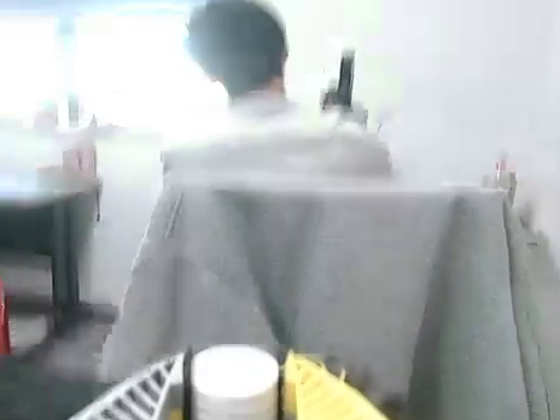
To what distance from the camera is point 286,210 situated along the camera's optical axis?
2.240ft

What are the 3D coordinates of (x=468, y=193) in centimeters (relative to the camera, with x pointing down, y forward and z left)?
(-2.1, 70.9, -23.5)

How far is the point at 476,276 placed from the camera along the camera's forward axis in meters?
0.734

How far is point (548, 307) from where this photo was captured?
6.167 ft

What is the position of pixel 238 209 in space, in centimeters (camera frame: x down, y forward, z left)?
(-0.1, 68.8, 5.2)

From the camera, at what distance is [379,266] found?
69.2 centimetres

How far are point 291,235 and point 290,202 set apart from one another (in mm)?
44

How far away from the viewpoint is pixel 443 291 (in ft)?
2.363

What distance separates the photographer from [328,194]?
67.5 cm

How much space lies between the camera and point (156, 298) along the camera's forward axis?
68.7 cm

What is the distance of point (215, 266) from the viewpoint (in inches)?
27.05

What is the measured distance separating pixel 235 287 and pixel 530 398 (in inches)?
16.24

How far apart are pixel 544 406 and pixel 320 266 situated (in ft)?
1.135

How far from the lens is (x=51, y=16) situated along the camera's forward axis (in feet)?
8.093

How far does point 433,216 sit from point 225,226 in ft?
0.843

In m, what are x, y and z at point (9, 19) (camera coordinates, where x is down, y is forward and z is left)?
(-0.901, 2.508, 1.283)

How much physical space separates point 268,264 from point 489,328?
0.304m

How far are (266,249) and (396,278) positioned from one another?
0.165 metres
